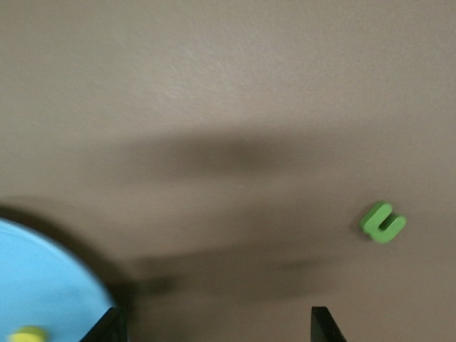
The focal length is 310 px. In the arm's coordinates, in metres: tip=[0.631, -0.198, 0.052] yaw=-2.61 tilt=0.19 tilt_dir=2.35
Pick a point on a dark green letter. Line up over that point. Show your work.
Dark green letter: at (382, 221)
Going straight down, the gripper lands at: (220, 264)
Gap right in the picture ≈ 0.113 m
Gap up in the picture ≈ 0.026 m
Picture right, in the arm's axes = (cos(yaw), sin(yaw)) = (cos(-2.61), sin(-2.61)) = (-0.862, -0.507)
Picture up, in the arm's axes = (-sin(yaw), cos(yaw)) = (0.507, -0.862)
Move = gap right × picture right + gap up × picture up = 0.113 × (-0.862, -0.507) + 0.026 × (0.507, -0.862) = (-0.084, -0.080) m
Target = tip + move = (0.631, -0.198) + (-0.084, -0.080) = (0.547, -0.278) m
Length of the move = √((-0.084)² + (-0.080)²) = 0.116 m
Already lined up (within 0.02 m)? 0.116 ≥ 0.02, so no
